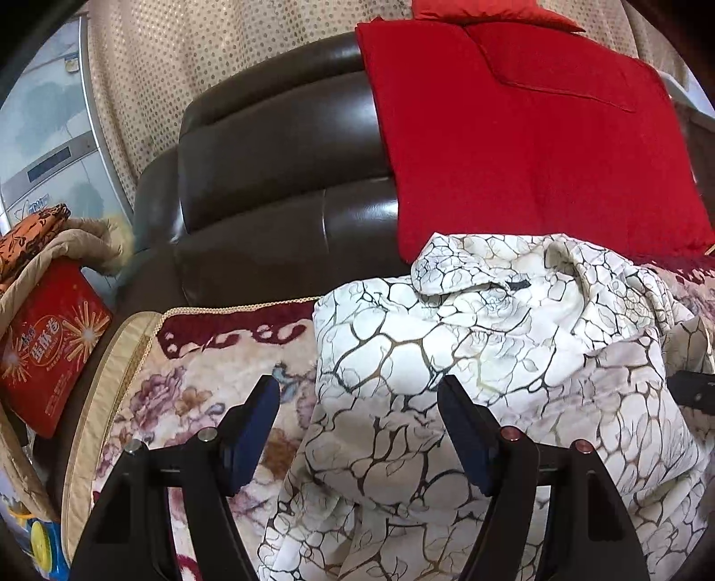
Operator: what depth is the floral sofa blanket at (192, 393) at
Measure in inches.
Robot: 11.1 in
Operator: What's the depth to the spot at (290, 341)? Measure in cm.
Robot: 31.8 cm
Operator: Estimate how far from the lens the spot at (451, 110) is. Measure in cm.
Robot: 33.7 cm
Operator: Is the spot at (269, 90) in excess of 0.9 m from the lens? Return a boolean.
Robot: false
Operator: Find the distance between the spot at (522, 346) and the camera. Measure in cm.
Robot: 19.5 cm
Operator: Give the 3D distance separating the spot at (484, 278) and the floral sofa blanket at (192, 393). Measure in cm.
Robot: 35.4 cm
